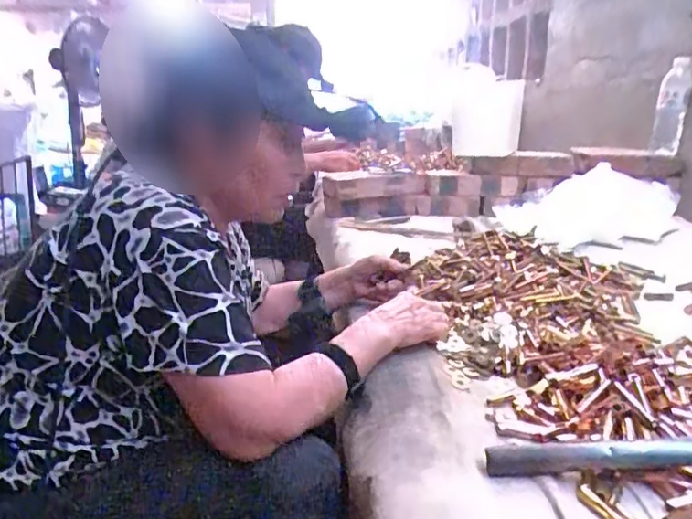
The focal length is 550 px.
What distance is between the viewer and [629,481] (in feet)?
1.611

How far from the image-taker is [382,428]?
60.8 centimetres

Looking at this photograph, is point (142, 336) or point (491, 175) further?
point (491, 175)

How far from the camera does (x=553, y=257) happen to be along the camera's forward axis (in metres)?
1.000

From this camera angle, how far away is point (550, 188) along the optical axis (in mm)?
1409

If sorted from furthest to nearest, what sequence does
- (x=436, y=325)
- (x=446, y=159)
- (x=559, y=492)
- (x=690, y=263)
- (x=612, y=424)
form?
(x=446, y=159)
(x=690, y=263)
(x=436, y=325)
(x=612, y=424)
(x=559, y=492)

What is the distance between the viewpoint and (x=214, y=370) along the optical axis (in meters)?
0.579

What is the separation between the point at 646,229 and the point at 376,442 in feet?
3.071

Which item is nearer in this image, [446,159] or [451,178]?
[451,178]

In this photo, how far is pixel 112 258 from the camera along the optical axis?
1.914ft

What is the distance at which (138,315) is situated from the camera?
0.578 m

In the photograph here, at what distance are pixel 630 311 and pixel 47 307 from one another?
2.610 feet

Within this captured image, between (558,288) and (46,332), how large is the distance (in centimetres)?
70.0

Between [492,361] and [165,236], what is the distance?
1.381ft

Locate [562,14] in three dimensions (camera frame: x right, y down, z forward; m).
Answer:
(0.949, -1.078, 2.482)

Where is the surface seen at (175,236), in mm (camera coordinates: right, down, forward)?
(-184, -25, 591)

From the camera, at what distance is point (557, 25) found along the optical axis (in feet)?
8.096

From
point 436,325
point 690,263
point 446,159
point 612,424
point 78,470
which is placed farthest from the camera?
point 446,159

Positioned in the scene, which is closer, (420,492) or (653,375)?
(420,492)

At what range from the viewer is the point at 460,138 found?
5.469 feet

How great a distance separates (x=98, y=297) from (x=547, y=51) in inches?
96.24

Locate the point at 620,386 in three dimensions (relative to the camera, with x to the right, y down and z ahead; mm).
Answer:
(275, 127, 570)

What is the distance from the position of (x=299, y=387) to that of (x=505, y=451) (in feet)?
0.733
